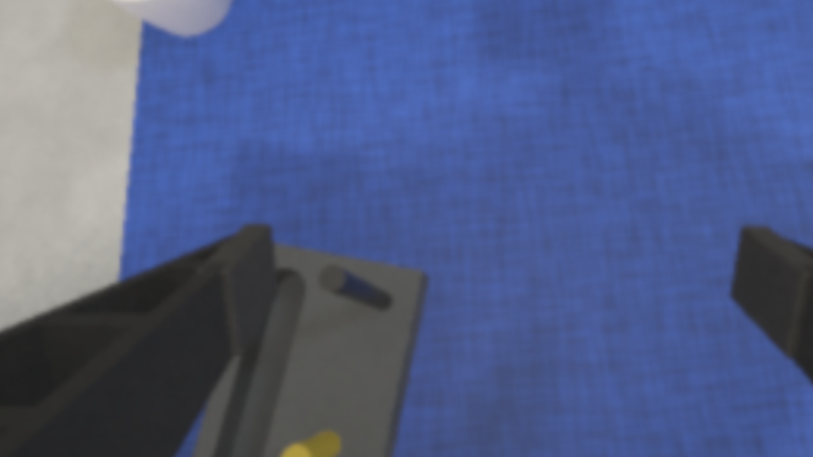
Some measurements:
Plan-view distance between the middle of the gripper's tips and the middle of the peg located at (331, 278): 1.5 inches
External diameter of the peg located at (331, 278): 0.2 inches
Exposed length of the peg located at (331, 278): 2.2 inches
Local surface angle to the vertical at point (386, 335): 90°
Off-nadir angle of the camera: 15°
